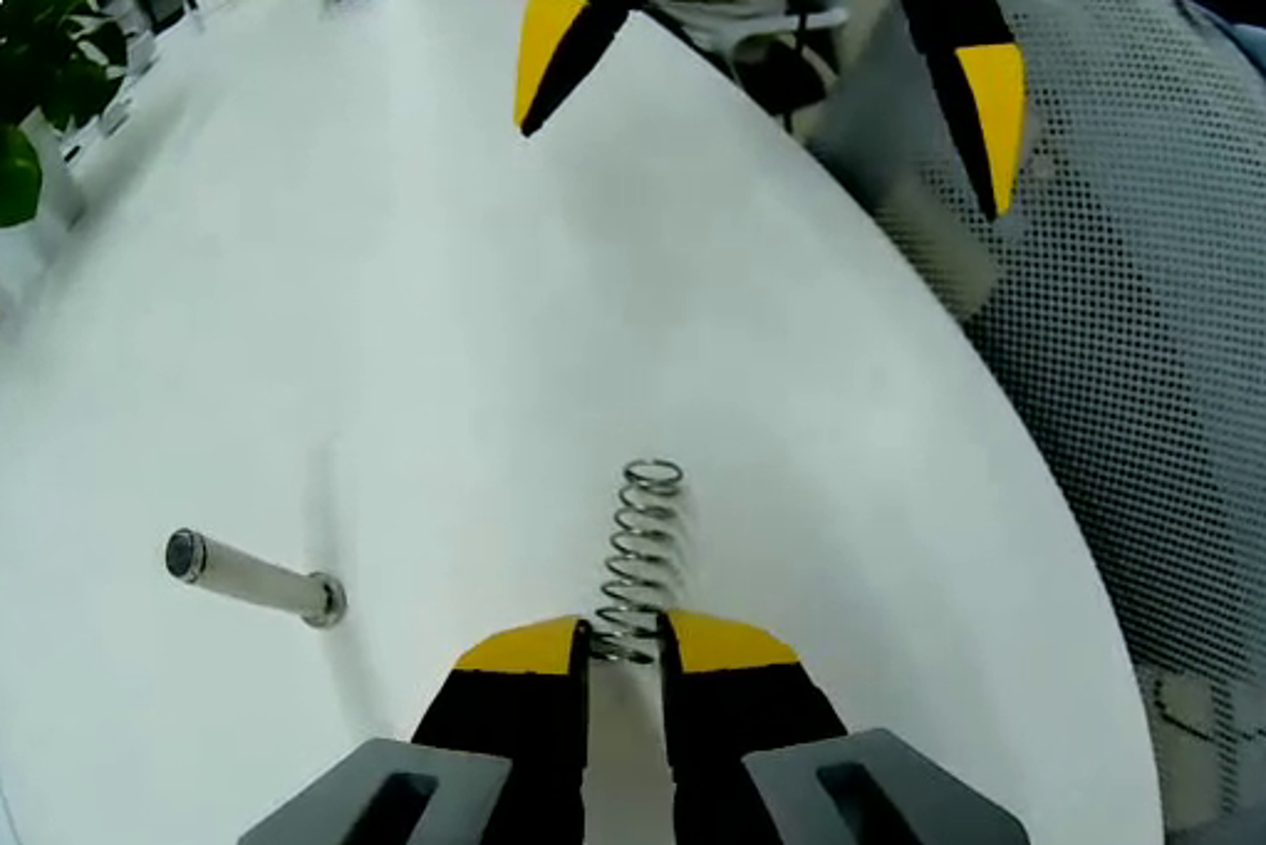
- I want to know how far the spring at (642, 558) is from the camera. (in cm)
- 13.0cm
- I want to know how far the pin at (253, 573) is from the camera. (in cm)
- 9.5cm
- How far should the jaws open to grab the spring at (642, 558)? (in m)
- 0.019m
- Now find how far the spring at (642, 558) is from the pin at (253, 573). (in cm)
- 9.8cm
